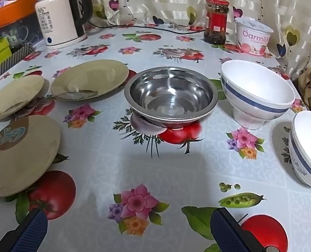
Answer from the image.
how far away is the steel bowl near (172, 93) from the camera in this shot
No need to be exact. Say it as you would aloud.

Thirty-one centimetres.

Work out how far the white bowls near (258, 90) is from the camera's viewpoint. No need to be exact. Say it as you would aloud.

Twenty-seven centimetres.

Q: distance between the surface at (84, 29) and the white bowls near (258, 90)? No need to be exact. Say it as you would aloud.

Fifty-five centimetres.

Where along the depth axis is the surface at (106, 214), counting from the camera? No need to be exact. Say it as you would aloud.

Eighteen centimetres.

Give an estimate of the distance between the steel bowl near (172, 93) and the surface at (33, 33). No need to be exact. Say it as you would aloud.

Sixty-eight centimetres.

Tell me the distance between the camera and the surface at (84, 29). No need to be exact. Say it as you would aloud.

Fifty-seven centimetres.

